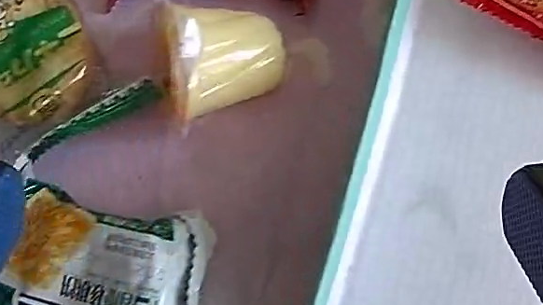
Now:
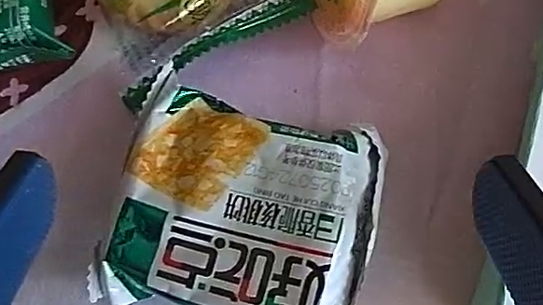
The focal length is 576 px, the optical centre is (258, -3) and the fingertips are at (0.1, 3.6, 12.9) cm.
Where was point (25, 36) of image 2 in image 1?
out of view
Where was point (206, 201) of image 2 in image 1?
[45, 281]
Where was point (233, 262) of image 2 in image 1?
out of view
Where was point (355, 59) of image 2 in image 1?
[195, 145]
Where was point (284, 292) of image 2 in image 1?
out of view
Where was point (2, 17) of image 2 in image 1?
out of view
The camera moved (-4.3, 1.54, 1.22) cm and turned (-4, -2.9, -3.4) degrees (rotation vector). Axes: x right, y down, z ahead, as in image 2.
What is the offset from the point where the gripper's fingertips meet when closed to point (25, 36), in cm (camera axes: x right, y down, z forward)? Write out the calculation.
Match in image 1: out of view, so can't triangulate
Depth ≈ 16.6 cm
Right of the camera ≈ -7.1 cm
Down from the camera ≈ 1.2 cm
Offset = (right, down, depth) − fingertips = (-7.1, 1.2, 16.6) − (0.1, 3.6, 12.9) = (-7.2, -2.4, 3.7) cm
Is that point where the fingertips would close? no
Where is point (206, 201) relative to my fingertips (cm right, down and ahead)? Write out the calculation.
Match in image 1: (45, 281)
Lens distortion: too large to triangulate
Depth ≈ 13.3 cm
Right of the camera ≈ -1.3 cm
Down from the camera ≈ 4.9 cm
Offset = (right, down, depth) − fingertips = (-1.3, 4.9, 13.3) − (0.1, 3.6, 12.9) = (-1.4, 1.3, 0.4) cm
Is that point where the fingertips would close? maybe
